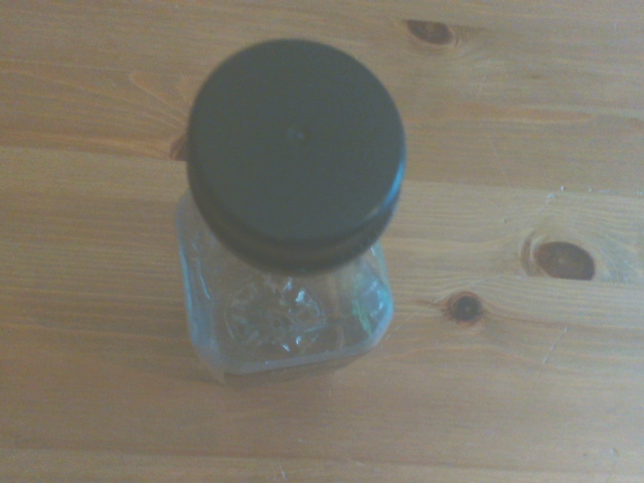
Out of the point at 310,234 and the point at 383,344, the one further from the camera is the point at 383,344.
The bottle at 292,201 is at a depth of 4.3 inches.
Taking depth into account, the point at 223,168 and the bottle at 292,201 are 0.5 inches apart.
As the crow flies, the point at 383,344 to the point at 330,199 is 7.7 inches.
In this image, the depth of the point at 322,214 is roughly 4.3 inches.
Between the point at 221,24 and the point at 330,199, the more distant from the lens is the point at 221,24.
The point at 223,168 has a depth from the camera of 4.3 inches.
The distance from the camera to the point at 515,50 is 13.6 inches.
